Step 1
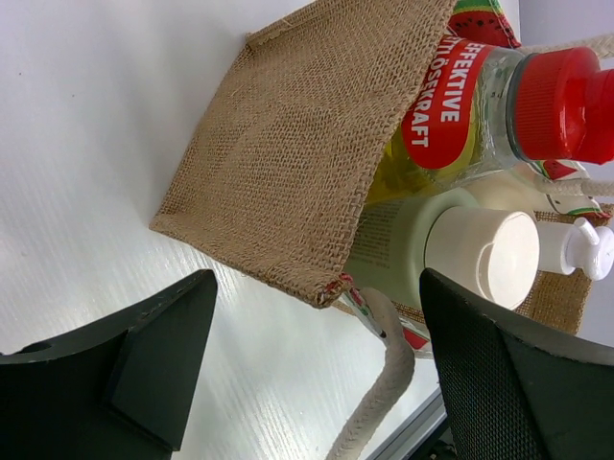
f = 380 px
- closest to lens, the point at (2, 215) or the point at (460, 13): point at (460, 13)
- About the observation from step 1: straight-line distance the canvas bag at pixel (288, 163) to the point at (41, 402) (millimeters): 105
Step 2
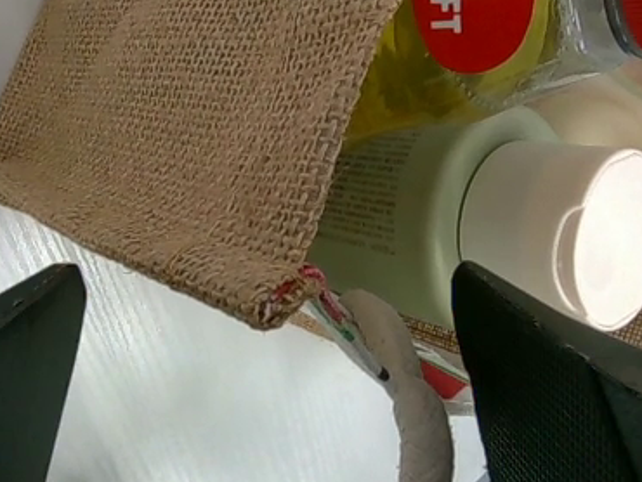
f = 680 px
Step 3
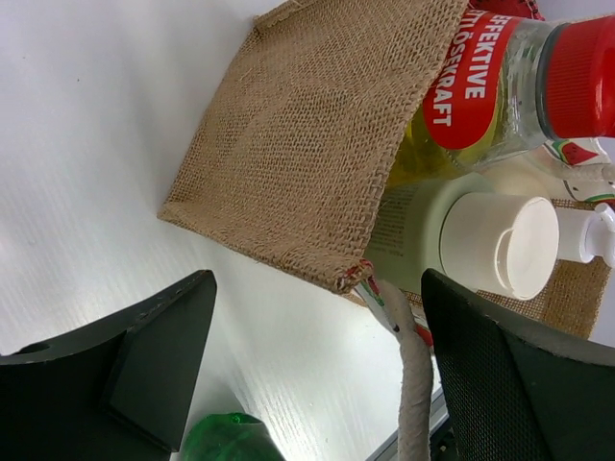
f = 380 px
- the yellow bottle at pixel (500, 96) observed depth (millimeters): 106
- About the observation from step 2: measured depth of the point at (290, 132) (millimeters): 113
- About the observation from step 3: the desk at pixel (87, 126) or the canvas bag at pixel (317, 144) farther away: desk
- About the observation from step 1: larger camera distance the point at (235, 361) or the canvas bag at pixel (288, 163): point at (235, 361)
